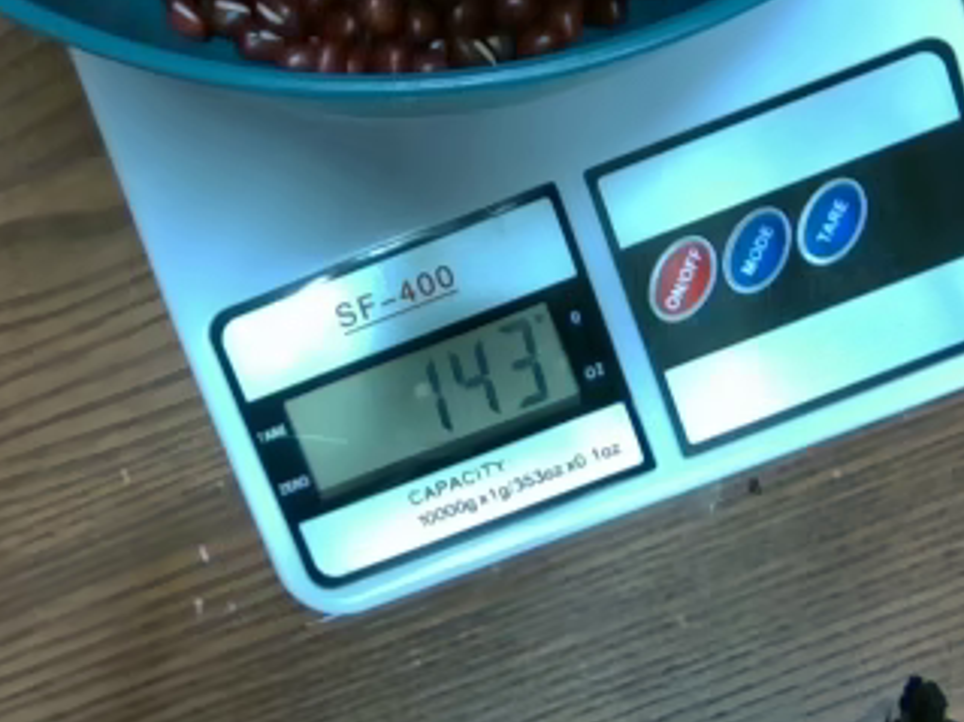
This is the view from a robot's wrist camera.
Hey, how wide's the display at <485, 379>? 18 mm
Between the white scale at <551, 303> and the display at <485, 379>, how far is it? 18 mm
What depth does the camera see the display at <485, 379> at? 181 mm
Give me the longest visible dimension of the display at <485, 379>. 51 mm
